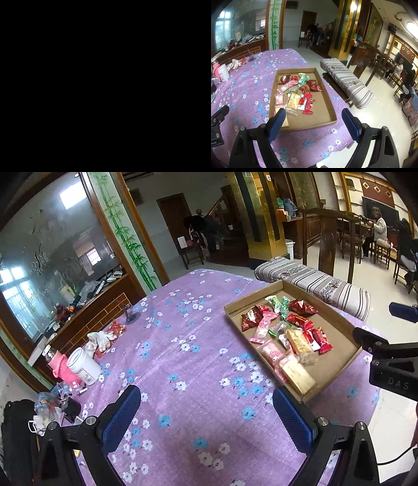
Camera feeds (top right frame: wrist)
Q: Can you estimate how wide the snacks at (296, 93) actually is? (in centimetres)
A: 3.9 centimetres
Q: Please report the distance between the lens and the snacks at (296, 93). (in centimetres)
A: 29.2 centimetres
